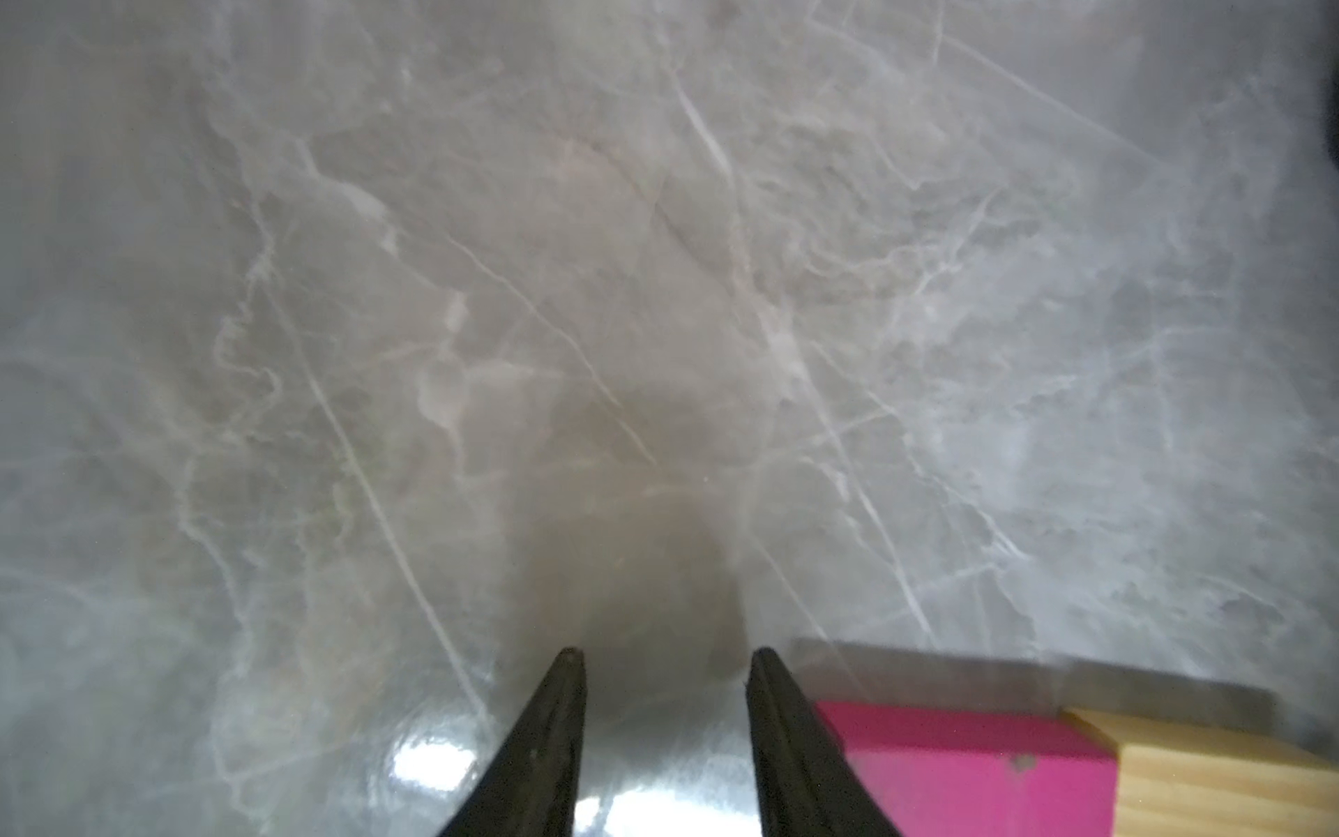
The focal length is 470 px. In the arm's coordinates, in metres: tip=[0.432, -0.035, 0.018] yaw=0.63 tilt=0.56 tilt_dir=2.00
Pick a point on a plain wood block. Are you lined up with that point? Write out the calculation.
Plain wood block: pixel (1206, 780)
Where the gripper would land: (664, 668)
Error right in the picture ~ 0.113 m
Error up in the picture ~ -0.022 m
Picture right, in the arm's axes = (cos(yaw), sin(yaw)) = (cos(0.63), sin(0.63)) = (0.808, 0.589)
Picture up, in the arm's axes = (-sin(yaw), cos(yaw)) = (-0.589, 0.808)
Move = error right * picture right + error up * picture up = 0.113 * (0.808, 0.589) + (-0.022) * (-0.589, 0.808) = (0.104, 0.049) m
New position = tip + move = (0.432, -0.035) + (0.104, 0.049) = (0.536, 0.014) m
Length of the move = sqrt(0.104**2 + 0.049**2) = 0.115 m
Lined up (within 0.02 m)? 0.115 >= 0.02, so no
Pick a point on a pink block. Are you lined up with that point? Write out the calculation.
Pink block: pixel (959, 774)
Where the gripper would land: (664, 668)
Error right in the picture ~ 0.057 m
Error up in the picture ~ -0.015 m
Picture right, in the arm's axes = (cos(yaw), sin(yaw)) = (cos(0.63), sin(0.63)) = (0.808, 0.589)
Picture up, in the arm's axes = (-sin(yaw), cos(yaw)) = (-0.589, 0.808)
Move = error right * picture right + error up * picture up = 0.057 * (0.808, 0.589) + (-0.015) * (-0.589, 0.808) = (0.055, 0.021) m
New position = tip + move = (0.432, -0.035) + (0.055, 0.021) = (0.487, -0.014) m
Length of the move = sqrt(0.055**2 + 0.021**2) = 0.059 m
Lined up (within 0.02 m)? 0.059 >= 0.02, so no
